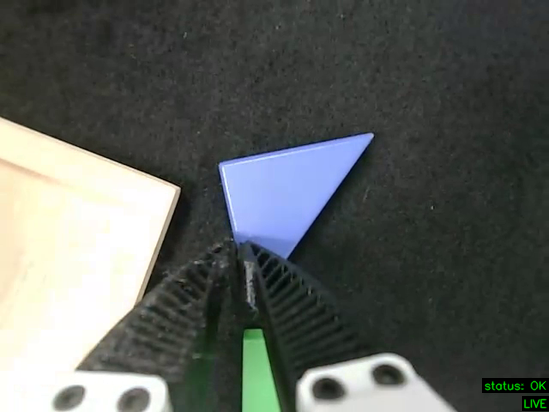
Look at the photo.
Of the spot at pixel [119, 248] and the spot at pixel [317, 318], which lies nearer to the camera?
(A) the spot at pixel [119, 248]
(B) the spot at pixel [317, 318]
B
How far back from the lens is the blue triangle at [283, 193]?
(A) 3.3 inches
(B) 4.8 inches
B
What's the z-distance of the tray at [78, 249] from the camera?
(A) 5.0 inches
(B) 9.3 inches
A
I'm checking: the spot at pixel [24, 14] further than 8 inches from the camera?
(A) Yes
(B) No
B
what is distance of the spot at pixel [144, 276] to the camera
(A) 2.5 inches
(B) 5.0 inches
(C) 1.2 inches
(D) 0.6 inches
B
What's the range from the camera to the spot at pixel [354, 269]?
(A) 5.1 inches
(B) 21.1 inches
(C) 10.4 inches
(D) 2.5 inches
A
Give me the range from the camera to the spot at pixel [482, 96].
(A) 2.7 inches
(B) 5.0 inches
B
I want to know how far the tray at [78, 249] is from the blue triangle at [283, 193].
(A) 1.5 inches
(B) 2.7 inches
B
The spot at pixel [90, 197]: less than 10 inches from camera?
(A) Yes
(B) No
A
